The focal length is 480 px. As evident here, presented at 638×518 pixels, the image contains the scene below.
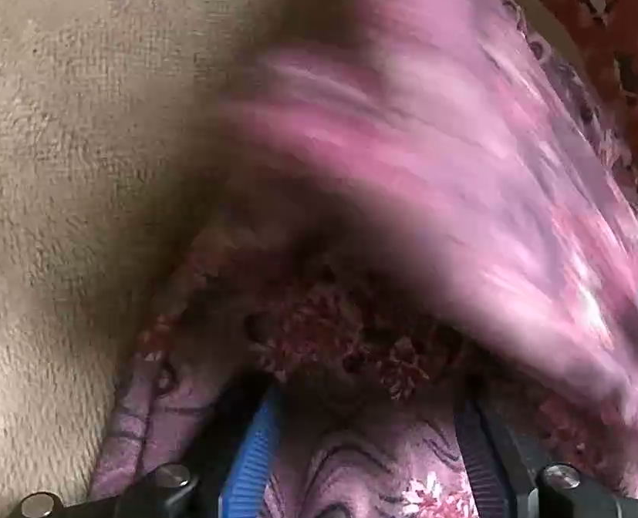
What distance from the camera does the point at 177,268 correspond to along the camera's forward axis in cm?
13.2

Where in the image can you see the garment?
(430, 129)

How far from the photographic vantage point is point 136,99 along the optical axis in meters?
0.13

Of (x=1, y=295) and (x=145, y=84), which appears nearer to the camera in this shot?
(x=1, y=295)

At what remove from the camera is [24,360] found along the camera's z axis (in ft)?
0.35

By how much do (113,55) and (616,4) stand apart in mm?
356

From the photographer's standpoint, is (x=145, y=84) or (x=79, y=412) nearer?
(x=79, y=412)

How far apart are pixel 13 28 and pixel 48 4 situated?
0.048 feet

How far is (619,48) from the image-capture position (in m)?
0.31

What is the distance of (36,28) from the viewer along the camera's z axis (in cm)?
11.8

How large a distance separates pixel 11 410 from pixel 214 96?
0.11 meters

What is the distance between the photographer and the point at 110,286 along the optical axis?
122 mm

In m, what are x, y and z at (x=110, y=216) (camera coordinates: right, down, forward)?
(-0.059, -0.012, 0.125)

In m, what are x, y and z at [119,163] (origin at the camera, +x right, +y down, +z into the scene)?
(-0.058, -0.028, 0.129)

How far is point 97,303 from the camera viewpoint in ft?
0.39

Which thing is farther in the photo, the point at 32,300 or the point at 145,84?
the point at 145,84

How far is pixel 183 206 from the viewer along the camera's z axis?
0.14 meters

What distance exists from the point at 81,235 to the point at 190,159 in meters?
0.04
